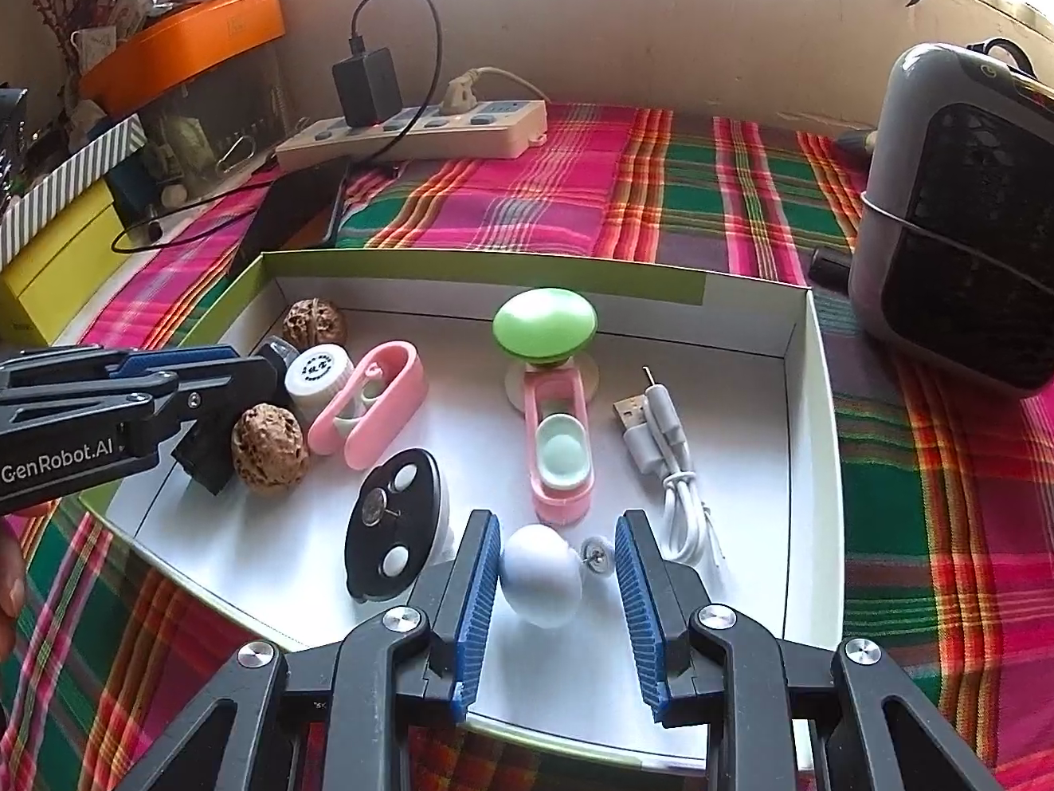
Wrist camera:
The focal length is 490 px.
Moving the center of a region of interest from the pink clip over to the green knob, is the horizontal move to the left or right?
right
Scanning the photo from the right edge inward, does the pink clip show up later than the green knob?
yes
